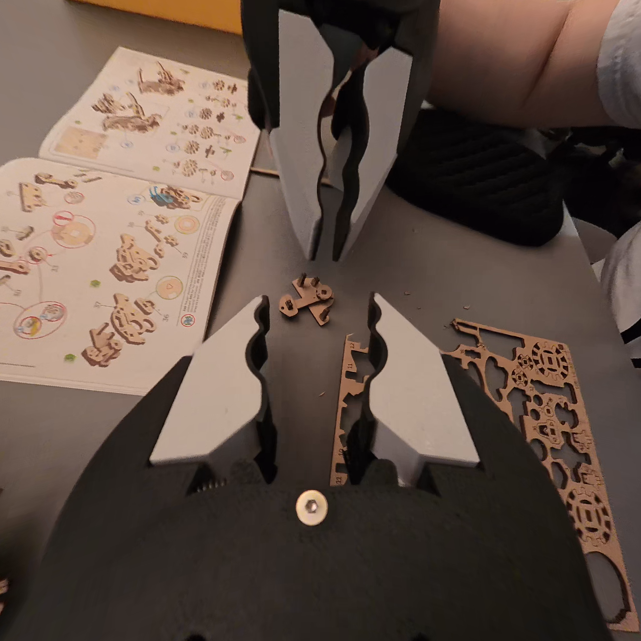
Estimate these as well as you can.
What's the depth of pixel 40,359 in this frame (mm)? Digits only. 143
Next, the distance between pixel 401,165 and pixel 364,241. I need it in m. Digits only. 0.082
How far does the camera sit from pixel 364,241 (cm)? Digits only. 21.9
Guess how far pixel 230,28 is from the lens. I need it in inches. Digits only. 11.4
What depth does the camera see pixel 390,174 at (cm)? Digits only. 24.3
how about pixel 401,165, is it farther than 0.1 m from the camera yes
